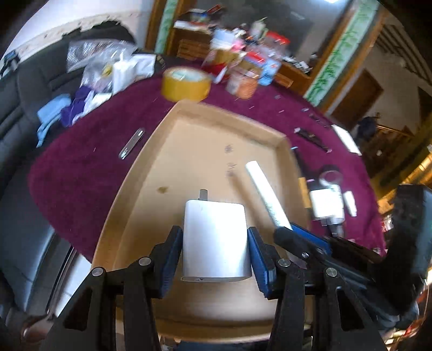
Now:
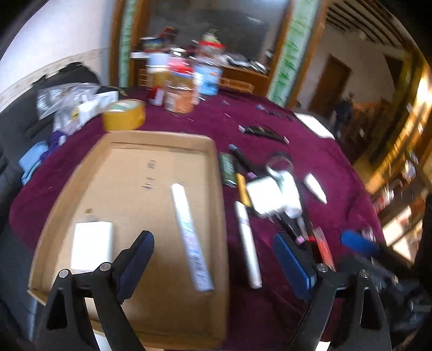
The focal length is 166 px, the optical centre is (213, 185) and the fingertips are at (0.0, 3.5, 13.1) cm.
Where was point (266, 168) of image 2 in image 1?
[319, 176]
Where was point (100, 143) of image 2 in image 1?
[172, 112]
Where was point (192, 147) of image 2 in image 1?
[268, 140]
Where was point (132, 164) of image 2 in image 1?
[201, 141]
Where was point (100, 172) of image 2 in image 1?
[166, 145]
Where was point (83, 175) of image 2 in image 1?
[153, 146]
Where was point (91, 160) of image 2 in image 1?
[162, 130]
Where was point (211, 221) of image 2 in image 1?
[292, 216]
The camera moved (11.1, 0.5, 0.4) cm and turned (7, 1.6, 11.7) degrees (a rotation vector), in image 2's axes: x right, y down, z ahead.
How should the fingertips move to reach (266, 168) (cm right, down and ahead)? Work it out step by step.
Match in image 1: (319, 176)
Lens distortion: too large to triangulate
Estimated depth ~ 31.1 cm
Right of the camera ~ 10.3 cm
Down from the camera ~ -3.3 cm
From the fingertips = (right, down, depth) - fingertips = (10.3, -3.3, 31.1) - (0.0, 3.5, 13.1) = (10.3, -6.8, 18.0) cm
Between the fingers? no
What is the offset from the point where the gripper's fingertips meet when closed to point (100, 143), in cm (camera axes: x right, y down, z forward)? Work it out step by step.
Match in image 1: (172, 112)
Lens distortion: too large to triangulate
Estimated depth ~ 23.7 cm
Right of the camera ~ -20.1 cm
Down from the camera ~ -7.5 cm
From the fingertips = (right, down, depth) - fingertips = (-20.1, -7.5, 23.7) - (0.0, 3.5, 13.1) = (-20.1, -11.0, 10.6) cm
Between the fingers? no
